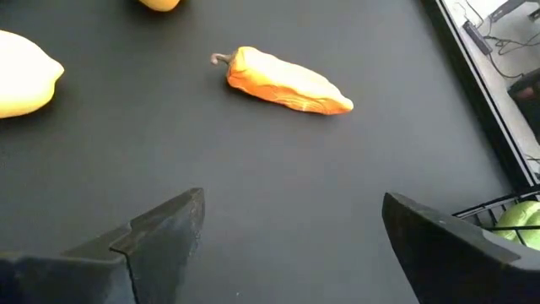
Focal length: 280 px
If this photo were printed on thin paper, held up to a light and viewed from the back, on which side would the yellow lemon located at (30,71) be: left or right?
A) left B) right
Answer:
B) right
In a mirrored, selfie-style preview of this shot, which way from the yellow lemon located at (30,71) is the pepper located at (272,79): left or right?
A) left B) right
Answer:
A) left
